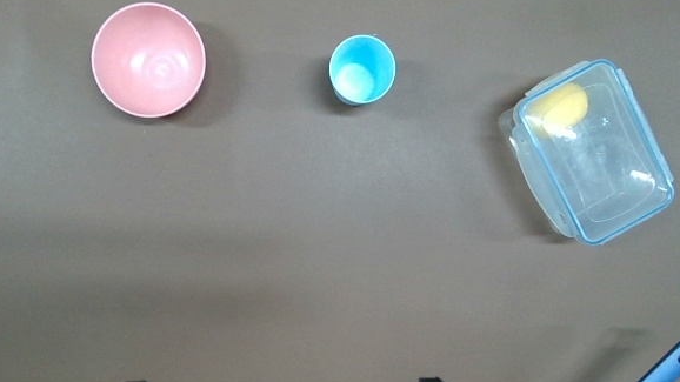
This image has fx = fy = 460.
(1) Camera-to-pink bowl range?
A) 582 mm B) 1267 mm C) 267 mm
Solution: A)
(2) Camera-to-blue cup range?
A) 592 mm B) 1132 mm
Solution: A)
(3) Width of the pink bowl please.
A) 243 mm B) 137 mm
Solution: B)
